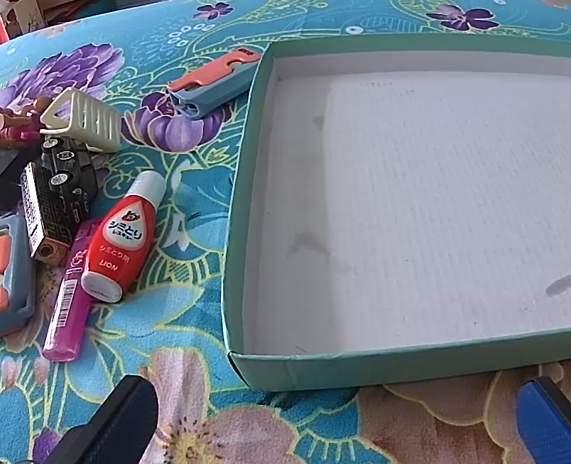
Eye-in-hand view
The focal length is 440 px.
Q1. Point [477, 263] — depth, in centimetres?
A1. About 17.6 centimetres from the camera.

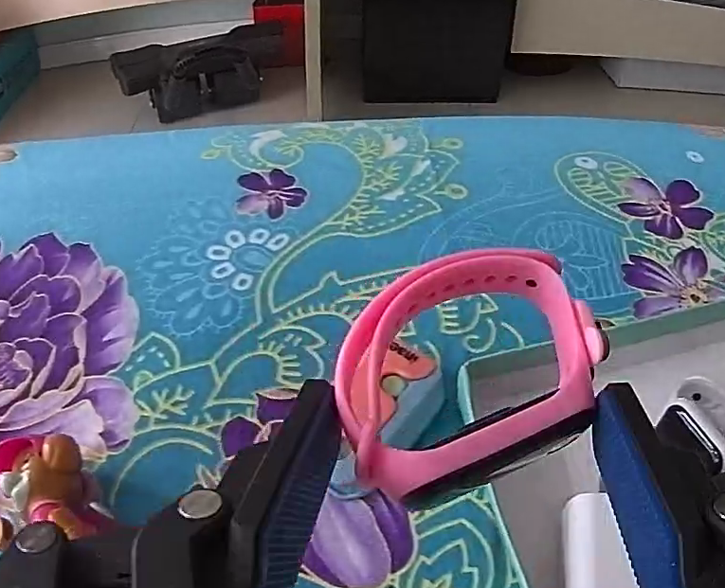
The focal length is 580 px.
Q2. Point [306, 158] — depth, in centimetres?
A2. About 36.5 centimetres from the camera.

